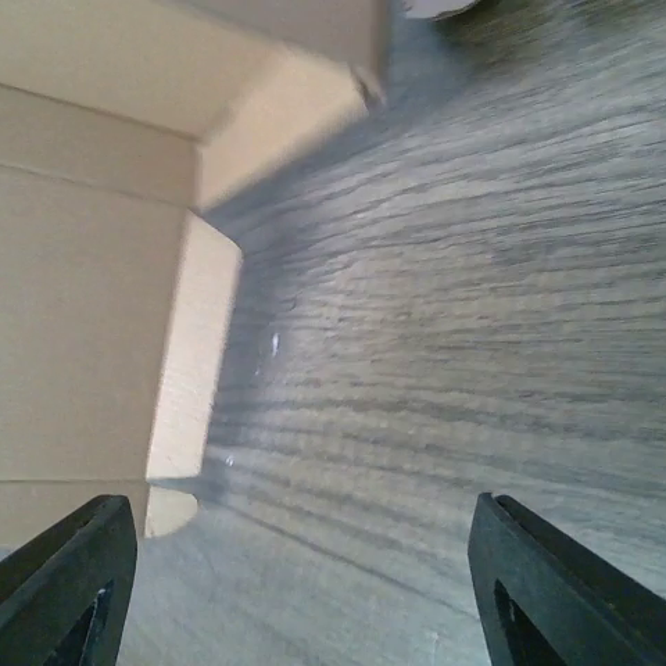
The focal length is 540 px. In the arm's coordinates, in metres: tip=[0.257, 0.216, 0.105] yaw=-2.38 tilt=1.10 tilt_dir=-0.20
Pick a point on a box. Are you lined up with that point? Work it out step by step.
Box: pixel (45, 146)
Going straight down, the gripper lands at: (549, 538)
Offset right in the image ≈ -0.112 m
Offset up in the image ≈ 0.140 m
Image right, in the arm's axes = (cos(yaw), sin(yaw)) = (cos(-2.38), sin(-2.38)) = (-0.724, -0.690)
Image up, in the arm's axes = (-sin(yaw), cos(yaw)) = (0.690, -0.724)
Move = offset right × image right + offset up × image up = -0.112 × (-0.724, -0.690) + 0.140 × (0.690, -0.724) = (0.178, -0.024) m
New position = tip + move = (0.257, 0.216) + (0.178, -0.024) = (0.435, 0.192) m
Length of the move = √(0.178² + (-0.024)²) = 0.180 m
Lined up (within 0.02 m)? 0.180 ≥ 0.02, so no
